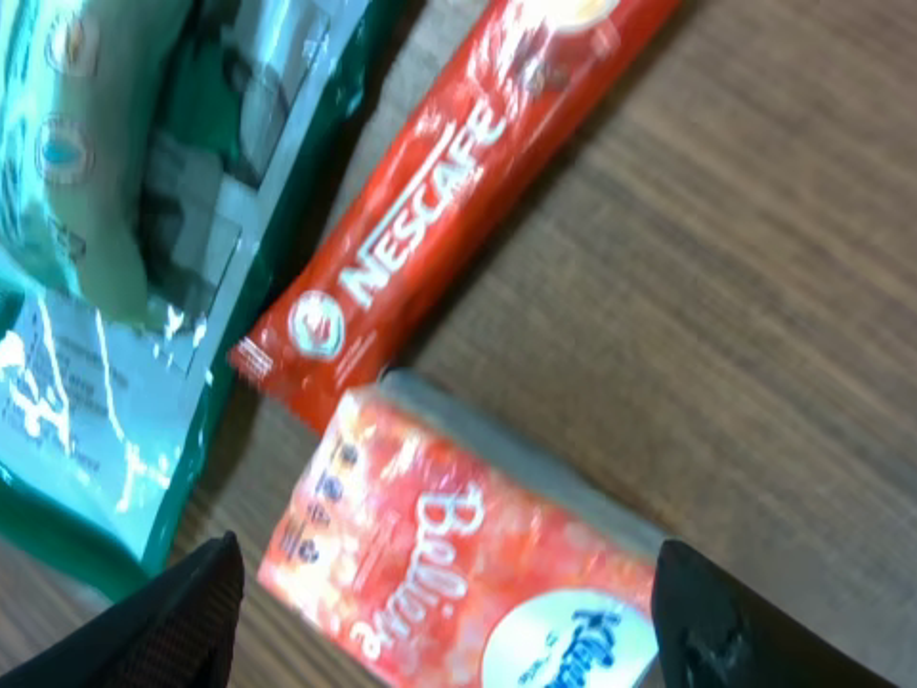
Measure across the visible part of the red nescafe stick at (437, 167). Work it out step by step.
Physical size ≈ 2.7 cm
Endpoints: (398, 136), (502, 220)
Size in pixels = √((502 − 398)² + (220 − 136)²) = 134 px
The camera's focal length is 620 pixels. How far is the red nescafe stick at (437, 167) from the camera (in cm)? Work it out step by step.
Distance = focal length × physical size / size in pixels = 620 × 2.7 / 134 = 12.5 cm
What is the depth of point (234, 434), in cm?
16.1
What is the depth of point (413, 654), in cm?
11.9
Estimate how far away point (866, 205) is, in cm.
11.0
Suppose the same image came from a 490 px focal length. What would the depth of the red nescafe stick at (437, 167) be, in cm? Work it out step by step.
Distance = focal length × physical size / size in pixels = 490 × 2.7 / 134 = 9.9 cm
